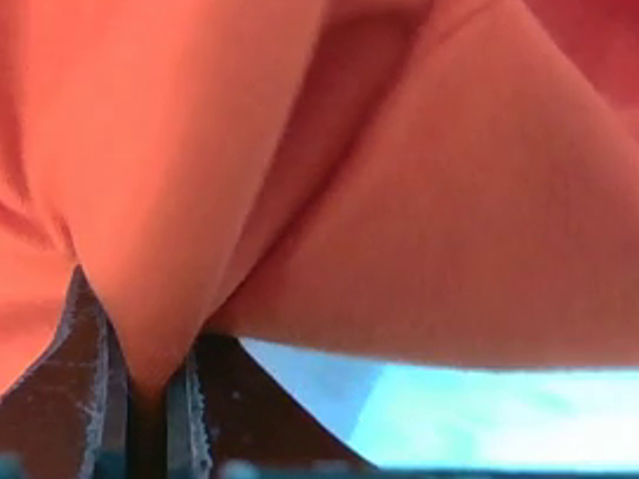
**Question:** Do you think point [526, 83] or point [300, 10] is closer to the camera?
**Answer:** point [300, 10]

**Question:** How far does point [67, 399] lie from the point of view of this shot, in m? Leave out the unit.
**Answer:** 0.09

**Question:** Roughly how far is point [604, 126] from point [510, 300] in the actual scene, in m? Leave out the unit.
**Answer:** 0.03

**Question:** How much distance separates the camera from point [541, 130], in m? Leave out the unit.
**Answer:** 0.14

**Question:** What's the range from the camera to point [604, 126], in m? Leave out the unit.
**Answer:** 0.14

**Question:** What distance separates point [510, 300] from the camera, in m? Leave out the unit.
**Answer:** 0.15

**Question:** Distance of point [526, 83] relative to point [300, 10], in m? Leave out the unit.
**Answer:** 0.04

